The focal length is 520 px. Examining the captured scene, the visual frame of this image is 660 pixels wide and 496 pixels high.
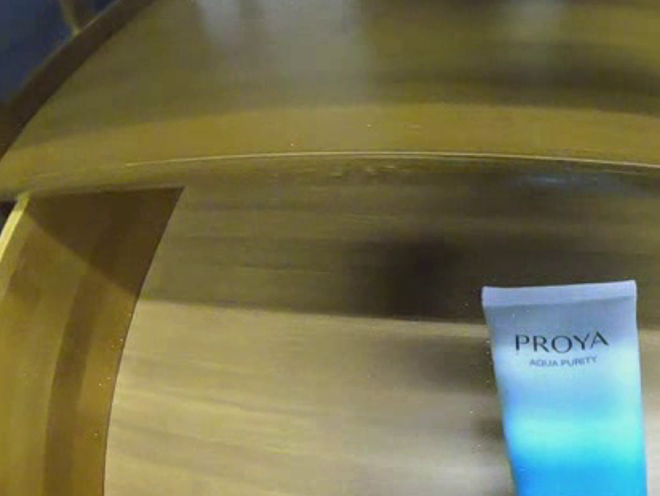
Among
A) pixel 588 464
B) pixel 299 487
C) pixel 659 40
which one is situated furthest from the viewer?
pixel 299 487

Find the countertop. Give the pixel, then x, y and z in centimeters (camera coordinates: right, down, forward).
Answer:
[540,64], at (6.0, -6.8, 14.9)

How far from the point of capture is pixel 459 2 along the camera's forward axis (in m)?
0.184

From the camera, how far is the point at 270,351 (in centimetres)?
24.0

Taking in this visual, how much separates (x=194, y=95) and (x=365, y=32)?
6.7cm

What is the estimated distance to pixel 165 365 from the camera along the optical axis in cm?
25.5

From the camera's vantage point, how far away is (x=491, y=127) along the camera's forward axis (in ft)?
0.447

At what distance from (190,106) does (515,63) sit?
0.373 feet

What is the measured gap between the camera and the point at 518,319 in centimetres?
10.6

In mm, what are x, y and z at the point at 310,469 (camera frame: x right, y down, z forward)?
(-16, 101, 202)

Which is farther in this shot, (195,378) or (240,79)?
(195,378)

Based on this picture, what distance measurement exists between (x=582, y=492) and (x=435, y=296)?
0.450 feet

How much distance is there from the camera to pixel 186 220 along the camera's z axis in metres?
0.303

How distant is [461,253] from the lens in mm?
238

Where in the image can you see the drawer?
[61,416]

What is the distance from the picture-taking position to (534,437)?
104mm

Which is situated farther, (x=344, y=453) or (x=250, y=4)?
(x=250, y=4)

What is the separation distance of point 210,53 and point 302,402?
17.0 centimetres

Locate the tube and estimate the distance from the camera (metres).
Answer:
(572, 448), 0.100 metres

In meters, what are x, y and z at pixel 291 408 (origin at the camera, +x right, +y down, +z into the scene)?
(-0.021, 0.077, 0.221)
